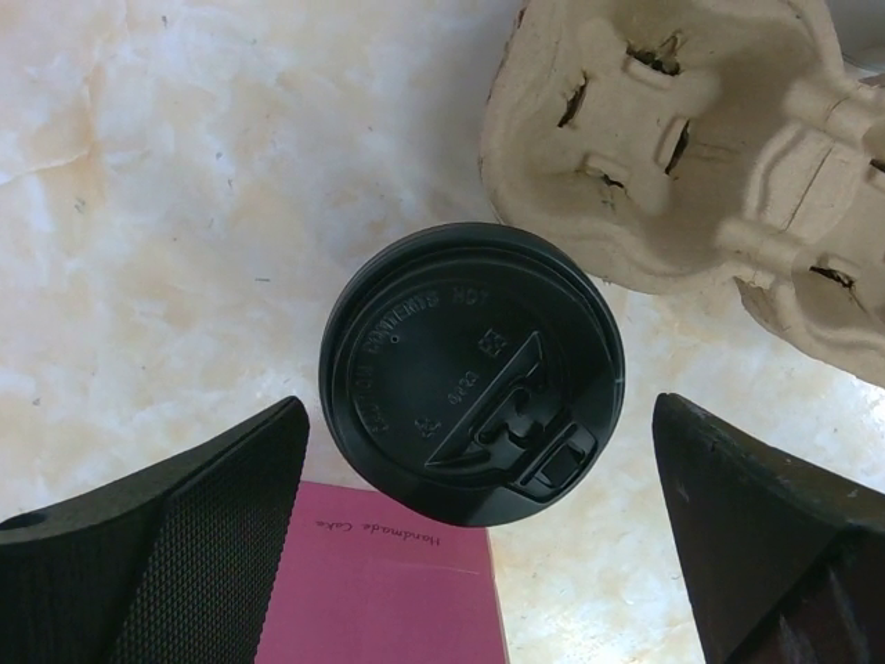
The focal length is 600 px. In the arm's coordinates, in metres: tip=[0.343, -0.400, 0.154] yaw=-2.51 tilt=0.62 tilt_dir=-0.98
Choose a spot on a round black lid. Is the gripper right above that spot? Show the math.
Round black lid: pixel (472, 358)
Going straight down, the gripper lands at: (478, 385)
Offset right in the picture ≈ -0.002 m
Offset up in the picture ≈ 0.008 m
Picture right, in the arm's axes = (cos(yaw), sin(yaw)) = (cos(-2.51), sin(-2.51)) = (-0.807, -0.590)
Picture up, in the arm's axes = (-sin(yaw), cos(yaw)) = (0.590, -0.807)
Move = offset right · picture right + offset up · picture up = -0.002 · (-0.807, -0.590) + 0.008 · (0.590, -0.807) = (0.006, -0.005) m
Target = tip + move = (0.343, -0.400) + (0.006, -0.005) = (0.349, -0.405) m
Distance to move = √(0.006² + (-0.005)²) = 0.008 m
Lined up (within 0.02 m)? 0.008 < 0.02, so yes
